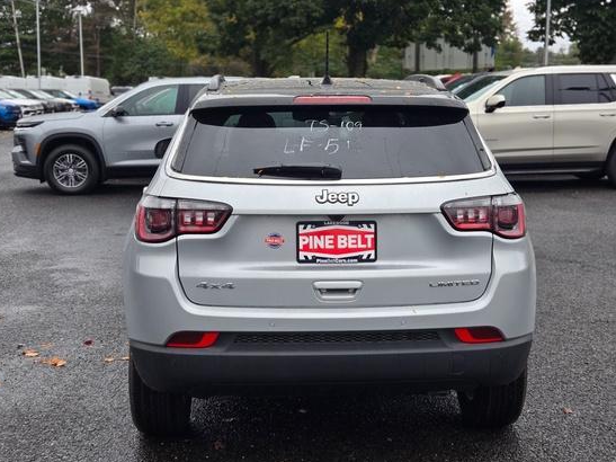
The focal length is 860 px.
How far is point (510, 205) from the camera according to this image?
141 inches

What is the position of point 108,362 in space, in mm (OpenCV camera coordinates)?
(-1224, 806, 5338)

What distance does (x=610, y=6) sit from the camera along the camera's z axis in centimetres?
2991

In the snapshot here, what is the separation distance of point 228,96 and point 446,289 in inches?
49.9

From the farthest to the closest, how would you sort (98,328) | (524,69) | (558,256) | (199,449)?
1. (524,69)
2. (558,256)
3. (98,328)
4. (199,449)

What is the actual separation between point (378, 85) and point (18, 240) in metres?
6.54

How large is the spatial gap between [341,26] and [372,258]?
36.7 metres

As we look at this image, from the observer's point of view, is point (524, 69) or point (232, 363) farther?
point (524, 69)

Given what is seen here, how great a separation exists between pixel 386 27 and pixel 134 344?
35295 millimetres

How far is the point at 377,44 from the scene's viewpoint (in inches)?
1547

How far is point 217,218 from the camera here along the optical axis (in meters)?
3.44

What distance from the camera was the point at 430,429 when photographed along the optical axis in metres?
4.25

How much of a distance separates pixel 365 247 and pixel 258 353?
596 mm

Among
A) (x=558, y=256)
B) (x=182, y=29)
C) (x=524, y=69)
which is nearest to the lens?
(x=558, y=256)

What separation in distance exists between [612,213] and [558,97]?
2.74 metres

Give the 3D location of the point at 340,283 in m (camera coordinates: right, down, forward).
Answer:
(0.13, 0.21, 3.43)

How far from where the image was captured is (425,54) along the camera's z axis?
45.1 m

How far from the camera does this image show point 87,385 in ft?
16.1

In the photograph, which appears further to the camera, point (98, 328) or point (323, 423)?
point (98, 328)

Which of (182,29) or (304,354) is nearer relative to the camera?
(304,354)

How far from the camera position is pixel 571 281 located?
25.1 ft

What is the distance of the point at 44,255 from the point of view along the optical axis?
29.2ft

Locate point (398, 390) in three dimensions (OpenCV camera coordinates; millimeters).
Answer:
(369, 653, 3528)
